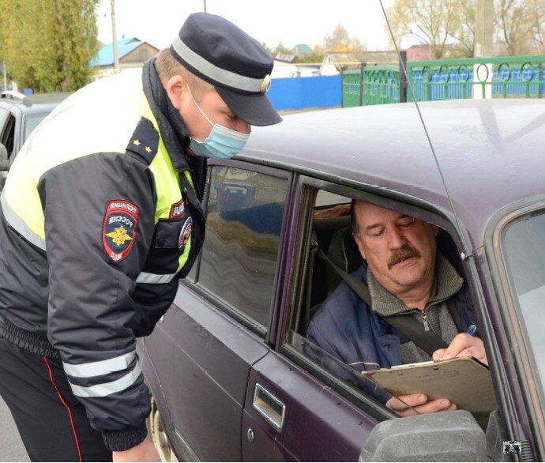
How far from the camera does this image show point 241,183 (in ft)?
8.70

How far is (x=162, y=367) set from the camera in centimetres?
288

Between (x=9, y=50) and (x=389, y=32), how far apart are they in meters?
23.8

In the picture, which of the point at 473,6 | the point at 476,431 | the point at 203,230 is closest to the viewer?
the point at 476,431

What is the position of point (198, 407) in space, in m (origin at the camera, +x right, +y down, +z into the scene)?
(-0.25, 0.60, 2.55)

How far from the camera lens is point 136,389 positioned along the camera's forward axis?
1880mm

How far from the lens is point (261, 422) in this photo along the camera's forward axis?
2123 mm

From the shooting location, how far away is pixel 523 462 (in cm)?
140

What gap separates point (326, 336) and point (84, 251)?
0.82 meters

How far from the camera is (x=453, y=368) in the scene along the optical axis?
5.70ft

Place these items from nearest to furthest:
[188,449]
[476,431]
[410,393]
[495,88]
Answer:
[476,431] < [410,393] < [188,449] < [495,88]

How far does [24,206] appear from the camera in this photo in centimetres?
201

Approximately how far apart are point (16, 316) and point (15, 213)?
0.31 metres

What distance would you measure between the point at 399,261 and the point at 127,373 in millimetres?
976

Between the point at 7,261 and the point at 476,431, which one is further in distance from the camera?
the point at 7,261

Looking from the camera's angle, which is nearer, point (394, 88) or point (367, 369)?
point (367, 369)

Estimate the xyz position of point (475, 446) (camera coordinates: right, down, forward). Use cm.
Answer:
(37, 39, 138)

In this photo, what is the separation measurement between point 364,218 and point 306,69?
63952 millimetres

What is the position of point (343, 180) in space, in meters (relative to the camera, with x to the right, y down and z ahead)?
(0.19, -0.13, 1.98)

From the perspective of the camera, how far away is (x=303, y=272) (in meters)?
2.24

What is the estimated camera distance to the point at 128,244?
180 cm

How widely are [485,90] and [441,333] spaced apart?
34.2ft

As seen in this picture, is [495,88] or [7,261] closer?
[7,261]
